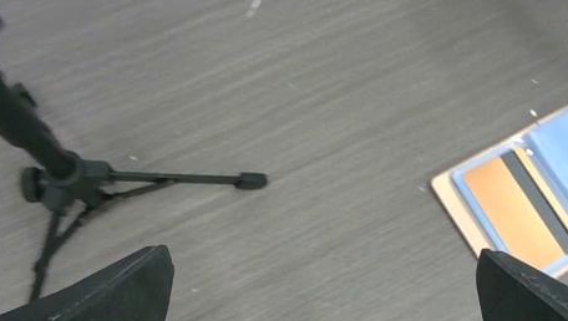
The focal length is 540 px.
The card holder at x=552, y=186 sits 37.7 cm from the camera.
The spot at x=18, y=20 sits 44.8 cm from the camera.
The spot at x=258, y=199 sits 38.5 cm from the camera.
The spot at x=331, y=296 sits 35.7 cm from the camera.
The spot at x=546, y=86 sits 41.7 cm from the camera.
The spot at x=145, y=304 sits 13.0 cm from the camera.
